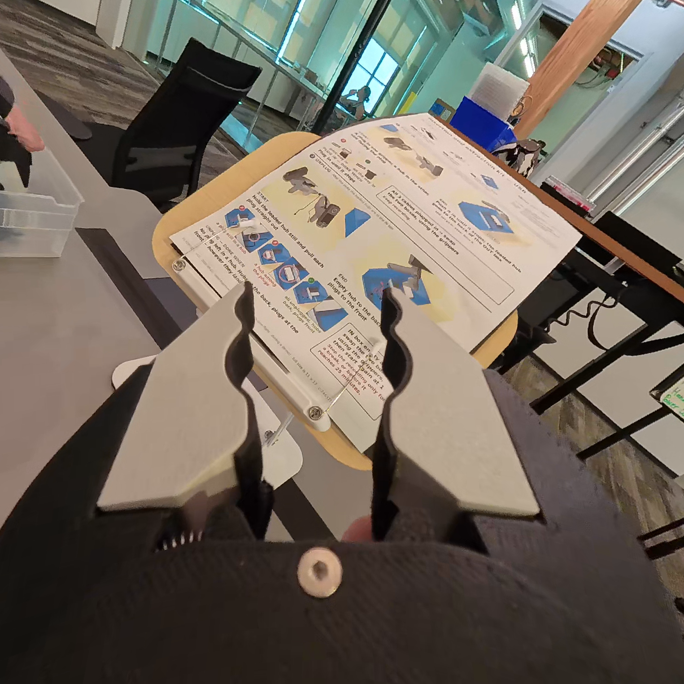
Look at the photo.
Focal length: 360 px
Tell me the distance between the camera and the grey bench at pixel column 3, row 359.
0.352m.
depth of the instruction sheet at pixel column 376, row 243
0.370m.
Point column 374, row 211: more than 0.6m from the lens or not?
Nope.
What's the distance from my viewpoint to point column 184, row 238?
0.352m.
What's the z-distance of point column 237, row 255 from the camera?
0.355m.
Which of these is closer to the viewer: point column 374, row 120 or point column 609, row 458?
Point column 374, row 120.
